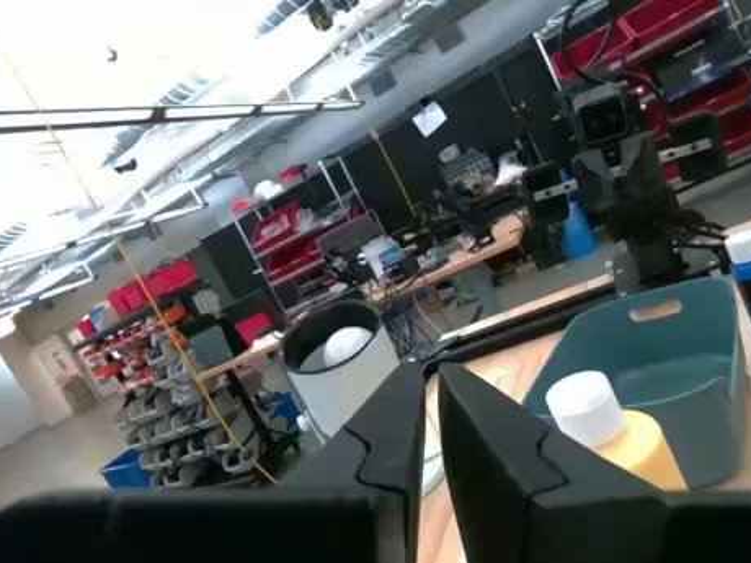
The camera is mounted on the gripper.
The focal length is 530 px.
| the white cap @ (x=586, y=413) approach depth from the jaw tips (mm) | 91 |
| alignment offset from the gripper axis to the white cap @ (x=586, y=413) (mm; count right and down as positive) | (73, 63) |
